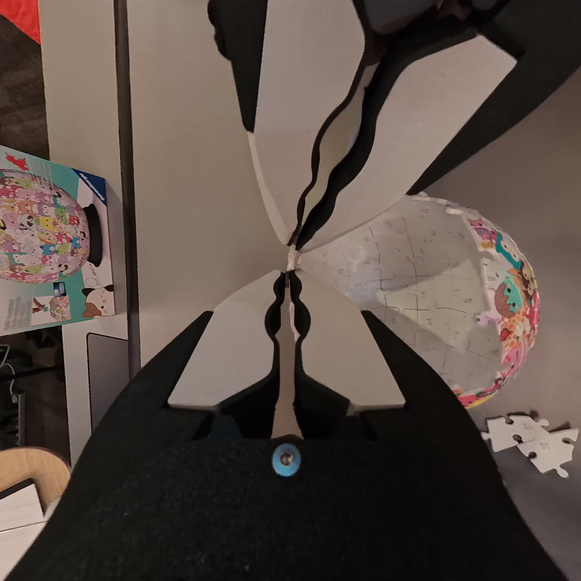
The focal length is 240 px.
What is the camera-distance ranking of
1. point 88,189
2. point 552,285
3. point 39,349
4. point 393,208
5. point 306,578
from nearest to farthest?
1. point 306,578
2. point 393,208
3. point 552,285
4. point 88,189
5. point 39,349

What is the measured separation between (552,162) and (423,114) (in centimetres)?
18.4

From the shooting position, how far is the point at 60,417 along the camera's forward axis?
5.512 ft

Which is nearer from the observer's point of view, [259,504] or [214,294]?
[259,504]

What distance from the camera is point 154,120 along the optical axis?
297 mm

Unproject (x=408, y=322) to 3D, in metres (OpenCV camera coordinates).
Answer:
(0.052, 0.014, 0.108)

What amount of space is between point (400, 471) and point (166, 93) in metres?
0.395

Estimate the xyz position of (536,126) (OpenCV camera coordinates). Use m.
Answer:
(0.176, -0.117, 0.174)

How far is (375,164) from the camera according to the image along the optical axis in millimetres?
83

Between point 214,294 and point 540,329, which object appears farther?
point 214,294

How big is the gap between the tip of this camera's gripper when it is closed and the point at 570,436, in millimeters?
242

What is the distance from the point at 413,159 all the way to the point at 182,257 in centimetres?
28.2

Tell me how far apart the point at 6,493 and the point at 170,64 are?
17.75 inches

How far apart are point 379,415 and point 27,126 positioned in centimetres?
235.3

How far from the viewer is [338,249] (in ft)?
0.595

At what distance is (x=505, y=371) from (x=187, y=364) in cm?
12.1

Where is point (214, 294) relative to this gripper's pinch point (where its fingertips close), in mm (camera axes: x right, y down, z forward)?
(-89, 15, 146)

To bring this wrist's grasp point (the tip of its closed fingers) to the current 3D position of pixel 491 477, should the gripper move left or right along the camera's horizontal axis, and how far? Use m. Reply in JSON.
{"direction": "right", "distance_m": 0.042}

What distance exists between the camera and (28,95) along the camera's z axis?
4.676 ft

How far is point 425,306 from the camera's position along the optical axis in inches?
4.08

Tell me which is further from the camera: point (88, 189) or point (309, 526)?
point (88, 189)

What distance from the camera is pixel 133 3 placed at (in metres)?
0.291

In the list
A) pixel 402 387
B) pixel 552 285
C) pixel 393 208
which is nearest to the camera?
pixel 402 387

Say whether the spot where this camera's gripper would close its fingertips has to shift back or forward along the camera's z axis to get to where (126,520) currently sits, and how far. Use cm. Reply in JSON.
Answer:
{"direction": "back", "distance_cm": 10.2}

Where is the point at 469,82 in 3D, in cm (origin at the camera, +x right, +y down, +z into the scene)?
(4.7, -5.5, 6.4)

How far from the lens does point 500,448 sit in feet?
0.648

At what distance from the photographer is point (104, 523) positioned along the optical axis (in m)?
0.041
